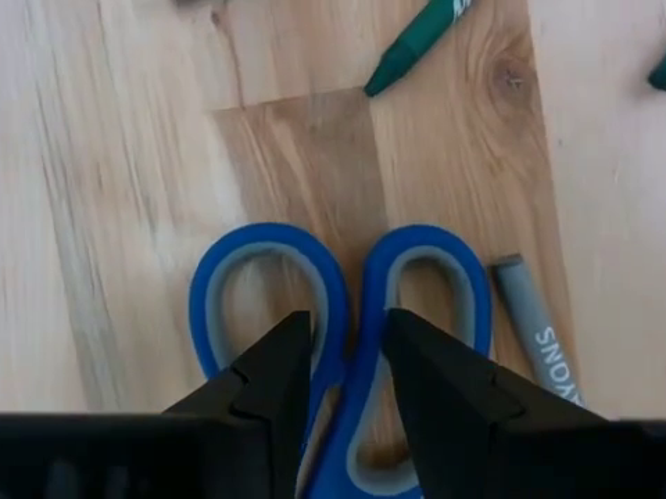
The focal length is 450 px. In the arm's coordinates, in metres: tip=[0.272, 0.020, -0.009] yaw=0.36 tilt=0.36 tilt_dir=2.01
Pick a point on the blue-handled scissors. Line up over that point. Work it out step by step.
Blue-handled scissors: at (337, 293)
Spot straight below the gripper: (354, 332)
Offset right in the image ≈ -0.004 m
Offset up in the image ≈ 0.009 m
Image right, in the arm's axes = (cos(yaw), sin(yaw)) = (cos(0.36), sin(0.36)) = (0.936, 0.352)
Image up, in the arm's axes = (-sin(yaw), cos(yaw)) = (-0.352, 0.936)
Move = offset right × image right + offset up × image up = -0.004 × (0.936, 0.352) + 0.009 × (-0.352, 0.936) = (-0.007, 0.007) m
Goal = tip + move = (0.272, 0.020) + (-0.007, 0.007) = (0.265, 0.027) m
Length of the move = √((-0.007)² + 0.007²) = 0.010 m
Lined up already (within 0.02 m)? 0.010 < 0.02, so yes
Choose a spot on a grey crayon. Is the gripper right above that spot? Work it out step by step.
Grey crayon: at (532, 348)
Spot straight below the gripper: (354, 332)
Offset right in the image ≈ 0.044 m
Offset up in the image ≈ -0.005 m
Image right, in the arm's axes = (cos(yaw), sin(yaw)) = (cos(0.36), sin(0.36)) = (0.936, 0.352)
Image up, in the arm's axes = (-sin(yaw), cos(yaw)) = (-0.352, 0.936)
Move = offset right × image right + offset up × image up = 0.044 × (0.936, 0.352) + (-0.005) × (-0.352, 0.936) = (0.043, 0.011) m
Goal = tip + move = (0.272, 0.020) + (0.043, 0.011) = (0.315, 0.031) m
Length of the move = √(0.043² + 0.011²) = 0.044 m
Lined up (within 0.02 m)? 0.044 ≥ 0.02, so no
